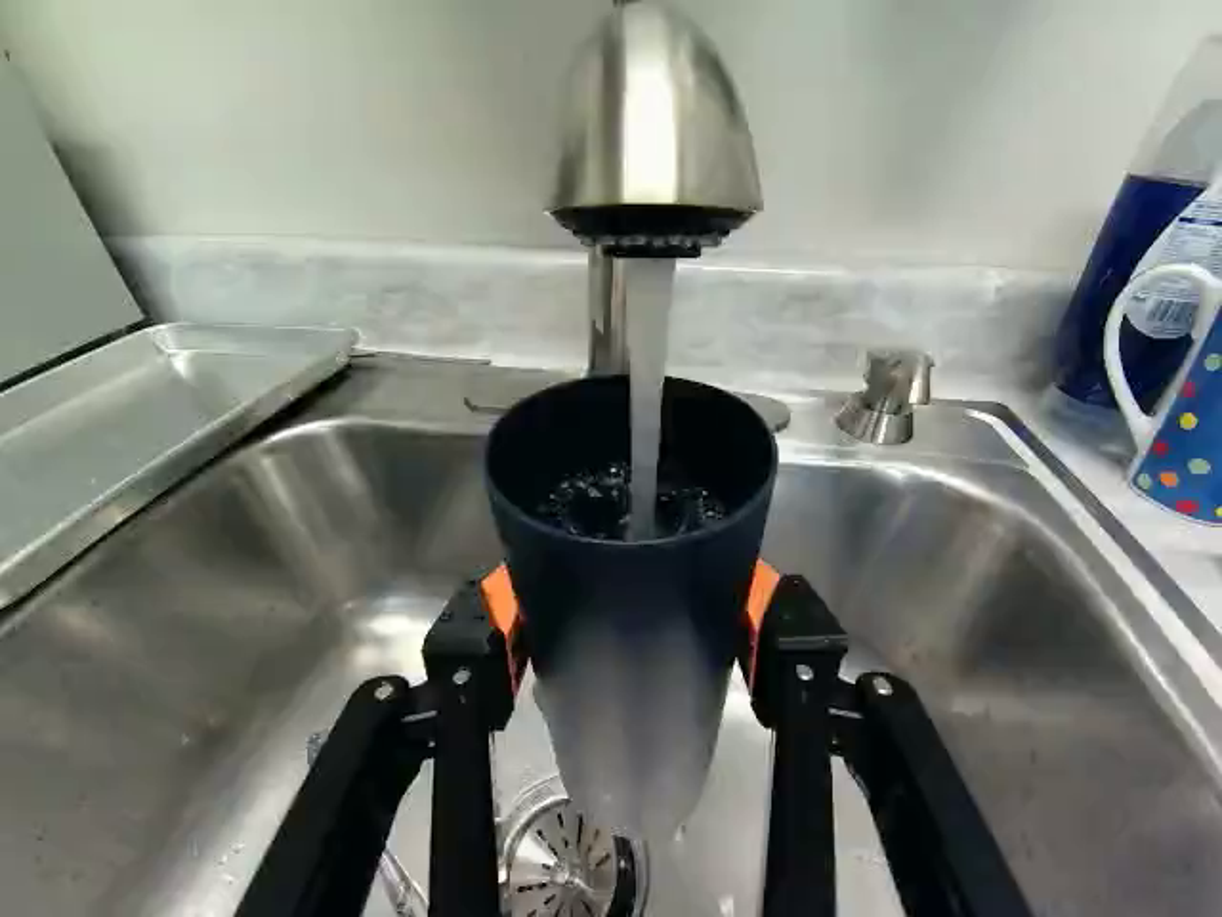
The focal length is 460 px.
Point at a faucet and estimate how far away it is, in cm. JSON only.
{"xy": [875, 415], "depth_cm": 32.8}
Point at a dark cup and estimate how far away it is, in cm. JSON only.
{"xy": [634, 621], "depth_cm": 9.4}
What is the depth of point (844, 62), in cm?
30.9
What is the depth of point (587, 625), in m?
0.097
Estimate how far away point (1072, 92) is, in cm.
29.9
